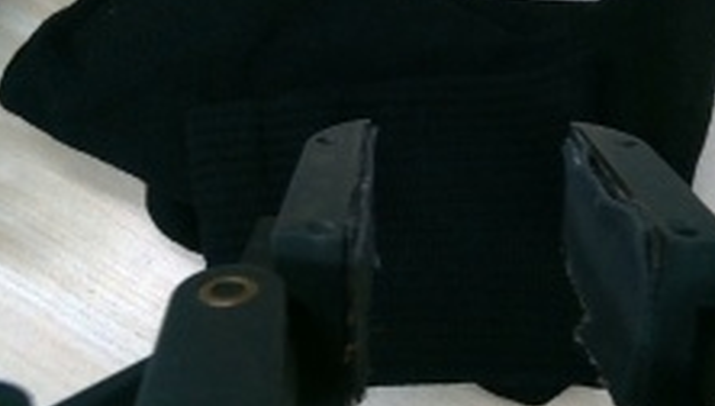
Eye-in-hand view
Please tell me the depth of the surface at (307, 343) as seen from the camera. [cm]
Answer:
The depth of the surface at (307, 343) is 7.9 centimetres.
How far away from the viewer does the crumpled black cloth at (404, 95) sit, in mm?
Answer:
From the lens, the crumpled black cloth at (404, 95) is about 180 millimetres away.
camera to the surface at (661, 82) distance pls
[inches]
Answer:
The distance between the lens and the surface at (661, 82) is 6.7 inches.
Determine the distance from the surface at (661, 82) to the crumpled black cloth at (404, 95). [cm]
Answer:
The surface at (661, 82) and the crumpled black cloth at (404, 95) sit about 6.5 centimetres from each other.
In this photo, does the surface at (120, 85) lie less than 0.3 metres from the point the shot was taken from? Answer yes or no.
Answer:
yes
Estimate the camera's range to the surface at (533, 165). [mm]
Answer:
The camera is separated from the surface at (533, 165) by 175 millimetres.
